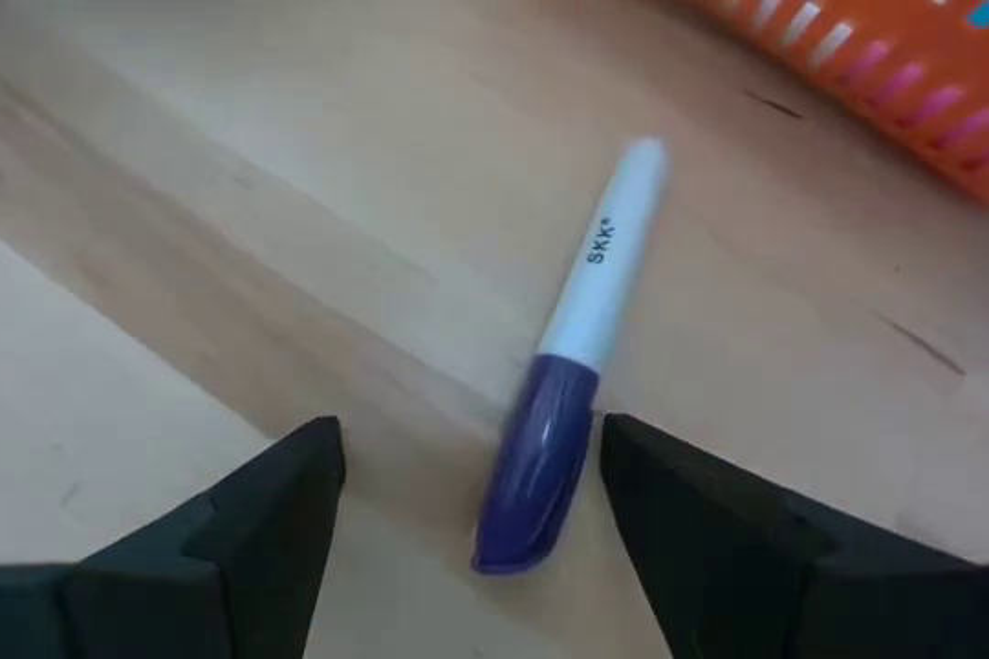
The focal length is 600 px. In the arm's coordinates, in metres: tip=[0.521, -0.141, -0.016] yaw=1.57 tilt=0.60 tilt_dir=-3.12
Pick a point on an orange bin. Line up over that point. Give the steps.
Orange bin: pixel (869, 74)
Spot straight below the gripper: (470, 433)
Offset right in the image ≈ 0.076 m
Offset up in the image ≈ 0.066 m
Image right, in the arm's axes = (cos(yaw), sin(yaw)) = (cos(1.57), sin(1.57)) = (0.001, 1.000)
Image up, in the arm's axes = (-sin(yaw), cos(yaw)) = (-1.000, 0.001)
Move = offset right * image right + offset up * image up = 0.076 * (0.001, 1.000) + 0.066 * (-1.000, 0.001) = (-0.066, 0.076) m
Target = tip + move = (0.521, -0.141) + (-0.066, 0.076) = (0.455, -0.065) m
Distance to move = sqrt((-0.066)^2 + 0.076^2) = 0.101 m
Lined up before the move (within 0.02 m)? 0.101 >= 0.02, so no
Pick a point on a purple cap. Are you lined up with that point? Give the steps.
Purple cap: pixel (568, 374)
Spot straight below the gripper: (470, 433)
Offset right in the image ≈ 0.016 m
Offset up in the image ≈ 0.009 m
Image right, in the arm's axes = (cos(yaw), sin(yaw)) = (cos(1.57), sin(1.57)) = (0.001, 1.000)
Image up, in the arm's axes = (-sin(yaw), cos(yaw)) = (-1.000, 0.001)
Move = offset right * image right + offset up * image up = 0.016 * (0.001, 1.000) + 0.009 * (-1.000, 0.001) = (-0.009, 0.016) m
Target = tip + move = (0.521, -0.141) + (-0.009, 0.016) = (0.512, -0.125) m
Distance to move = sqrt((-0.009)^2 + 0.016^2) = 0.018 m
Lined up (within 0.02 m)? 0.018 < 0.02, so yes
